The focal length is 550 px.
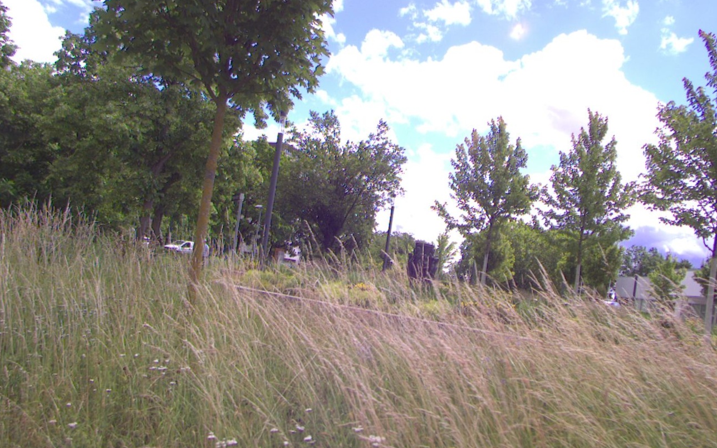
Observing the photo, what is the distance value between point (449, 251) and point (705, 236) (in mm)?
41638

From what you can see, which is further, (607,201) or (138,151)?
(138,151)

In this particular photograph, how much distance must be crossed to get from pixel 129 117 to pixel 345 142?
18.7m

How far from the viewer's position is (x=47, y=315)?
17.9 feet

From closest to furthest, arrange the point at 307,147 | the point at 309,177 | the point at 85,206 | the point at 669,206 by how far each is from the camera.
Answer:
1. the point at 669,206
2. the point at 85,206
3. the point at 309,177
4. the point at 307,147

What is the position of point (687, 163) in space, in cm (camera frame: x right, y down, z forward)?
(682, -121, 1106)

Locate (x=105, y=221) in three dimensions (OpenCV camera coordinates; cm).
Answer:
(-1404, -7, 3170)

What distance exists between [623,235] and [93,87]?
19.3 meters

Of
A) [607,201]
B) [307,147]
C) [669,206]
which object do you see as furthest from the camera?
[307,147]

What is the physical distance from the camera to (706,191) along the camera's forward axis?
10.4m

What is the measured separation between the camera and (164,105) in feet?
69.6

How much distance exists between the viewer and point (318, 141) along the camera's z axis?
36691 mm

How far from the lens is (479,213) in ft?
66.1

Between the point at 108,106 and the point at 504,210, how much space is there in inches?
550

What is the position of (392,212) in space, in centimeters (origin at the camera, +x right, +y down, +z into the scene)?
(221, -69, 3537)

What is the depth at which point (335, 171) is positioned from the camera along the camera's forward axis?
3428 centimetres

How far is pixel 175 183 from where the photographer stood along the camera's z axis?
77.9 ft

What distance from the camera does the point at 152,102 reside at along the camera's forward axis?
20.8 metres

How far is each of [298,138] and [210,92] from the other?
29.8 meters

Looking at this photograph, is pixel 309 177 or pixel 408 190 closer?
pixel 309 177

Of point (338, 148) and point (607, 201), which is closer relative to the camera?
point (607, 201)

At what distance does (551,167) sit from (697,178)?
899 centimetres

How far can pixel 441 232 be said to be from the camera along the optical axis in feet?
171
